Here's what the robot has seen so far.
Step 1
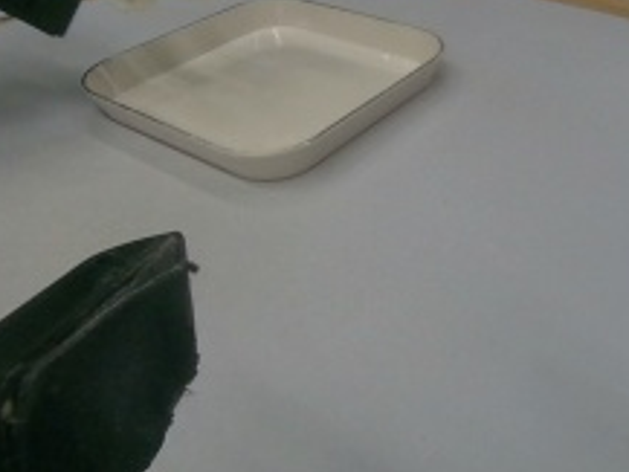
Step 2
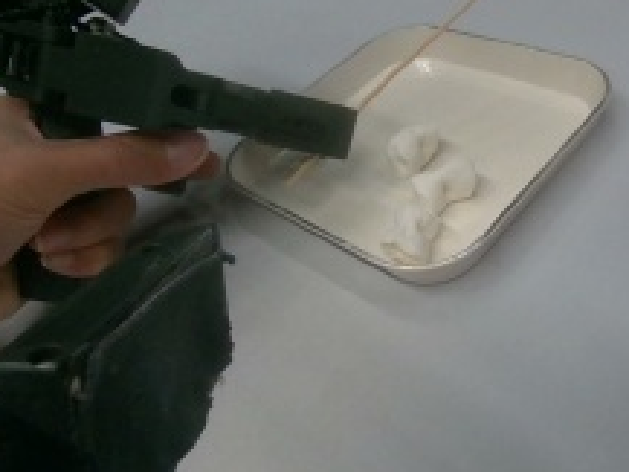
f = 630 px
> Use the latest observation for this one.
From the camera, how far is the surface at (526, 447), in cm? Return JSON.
{"estimate_cm": 19.3}
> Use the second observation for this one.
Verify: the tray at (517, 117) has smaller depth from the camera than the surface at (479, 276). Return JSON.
{"estimate": false}
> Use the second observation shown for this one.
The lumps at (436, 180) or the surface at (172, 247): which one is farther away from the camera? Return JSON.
{"estimate": "lumps at (436, 180)"}
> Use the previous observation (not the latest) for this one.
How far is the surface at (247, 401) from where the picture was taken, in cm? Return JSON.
{"estimate_cm": 20.1}
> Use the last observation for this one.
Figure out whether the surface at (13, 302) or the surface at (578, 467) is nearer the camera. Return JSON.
{"estimate": "surface at (578, 467)"}
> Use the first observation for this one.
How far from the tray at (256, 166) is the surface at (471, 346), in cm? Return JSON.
{"estimate_cm": 12.4}
